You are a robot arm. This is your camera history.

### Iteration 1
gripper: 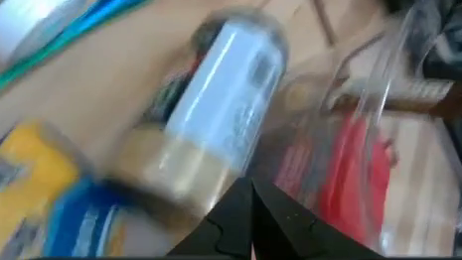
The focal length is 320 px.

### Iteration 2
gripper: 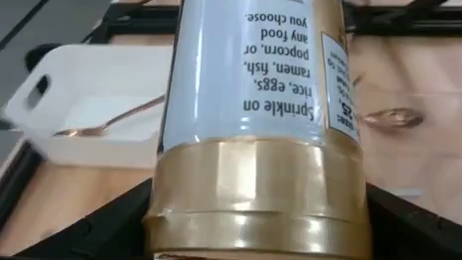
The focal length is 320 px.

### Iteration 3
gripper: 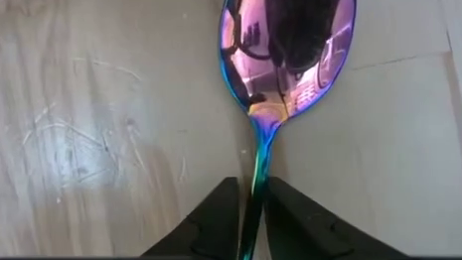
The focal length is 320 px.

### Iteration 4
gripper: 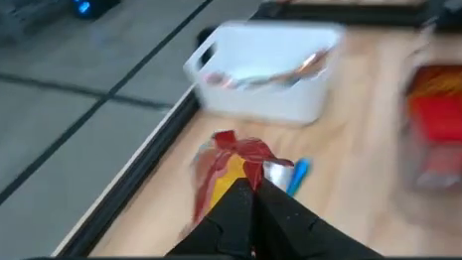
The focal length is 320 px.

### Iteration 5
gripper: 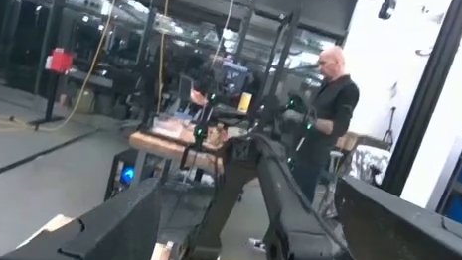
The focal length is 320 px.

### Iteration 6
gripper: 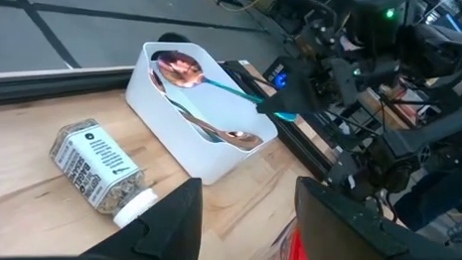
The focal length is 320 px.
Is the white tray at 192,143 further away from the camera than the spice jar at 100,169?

yes

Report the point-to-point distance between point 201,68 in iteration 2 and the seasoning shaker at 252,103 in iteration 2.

roughly 1.8 cm

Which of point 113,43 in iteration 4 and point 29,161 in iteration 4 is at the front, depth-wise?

point 29,161 in iteration 4

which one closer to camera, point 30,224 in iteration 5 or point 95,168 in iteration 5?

point 30,224 in iteration 5

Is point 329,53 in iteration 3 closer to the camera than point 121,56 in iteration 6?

yes

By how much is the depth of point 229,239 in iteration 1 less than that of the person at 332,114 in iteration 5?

222.3 cm

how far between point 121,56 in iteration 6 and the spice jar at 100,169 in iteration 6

roughly 200.9 cm

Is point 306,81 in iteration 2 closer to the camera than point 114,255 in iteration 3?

yes

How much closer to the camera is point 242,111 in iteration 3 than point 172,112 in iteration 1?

2.2 cm

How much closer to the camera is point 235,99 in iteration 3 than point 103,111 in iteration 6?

29.3 cm

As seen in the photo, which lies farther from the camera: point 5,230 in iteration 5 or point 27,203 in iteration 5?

point 27,203 in iteration 5

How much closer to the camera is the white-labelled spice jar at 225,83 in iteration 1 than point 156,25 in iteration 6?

265.7 cm

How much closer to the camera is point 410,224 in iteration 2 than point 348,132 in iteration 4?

35.5 cm

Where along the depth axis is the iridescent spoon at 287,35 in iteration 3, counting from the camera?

roughly 10.2 cm

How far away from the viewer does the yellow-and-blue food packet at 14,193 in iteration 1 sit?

roughly 10.7 cm

